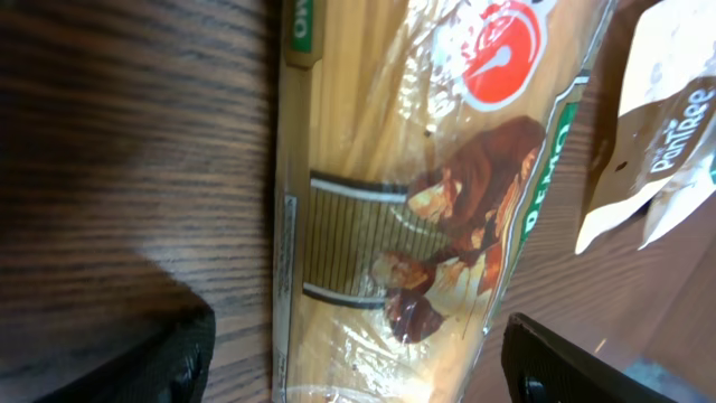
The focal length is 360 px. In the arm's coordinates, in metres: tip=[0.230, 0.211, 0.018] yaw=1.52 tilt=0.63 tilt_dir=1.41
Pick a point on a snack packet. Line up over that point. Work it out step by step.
Snack packet: at (451, 78)
Where the gripper would land: (354, 333)
Offset right in the picture ≈ 0.020 m
Offset up in the picture ≈ 0.063 m
Picture right, in the arm's axes = (cos(yaw), sin(yaw)) = (cos(1.52), sin(1.52)) = (0.051, 0.999)
Picture up, in the arm's axes = (-sin(yaw), cos(yaw)) = (-0.999, 0.051)
Move = offset right × picture right + offset up × picture up = 0.020 × (0.051, 0.999) + 0.063 × (-0.999, 0.051) = (-0.062, 0.023) m
New position = tip + move = (0.230, 0.211) + (-0.062, 0.023) = (0.168, 0.234) m
Distance to move = √((-0.062)² + 0.023²) = 0.066 m
Lined up before the move (within 0.02 m)? 0.066 ≥ 0.02, so no
